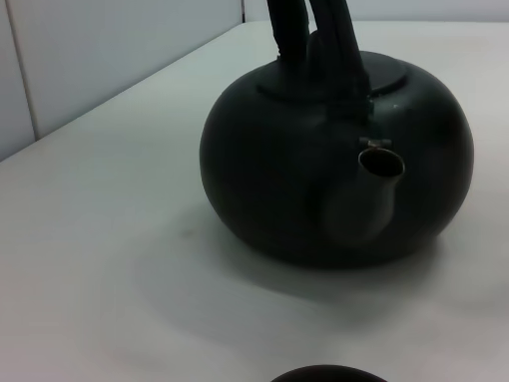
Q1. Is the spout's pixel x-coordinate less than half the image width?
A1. no

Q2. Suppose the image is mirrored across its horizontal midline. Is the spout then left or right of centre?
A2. right

